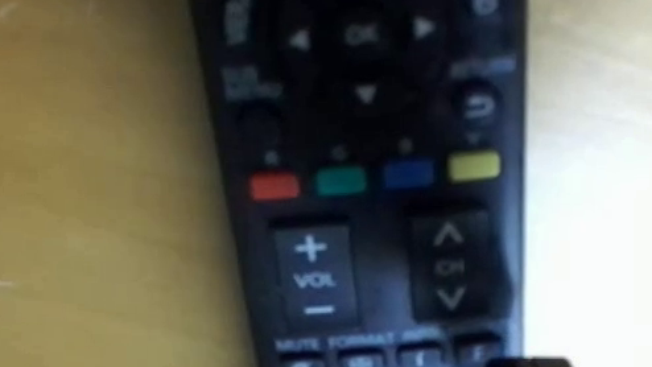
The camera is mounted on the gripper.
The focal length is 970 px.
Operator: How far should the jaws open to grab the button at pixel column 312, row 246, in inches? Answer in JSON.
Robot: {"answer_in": 0.5}
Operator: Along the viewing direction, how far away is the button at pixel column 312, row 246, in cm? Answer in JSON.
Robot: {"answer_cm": 16.3}
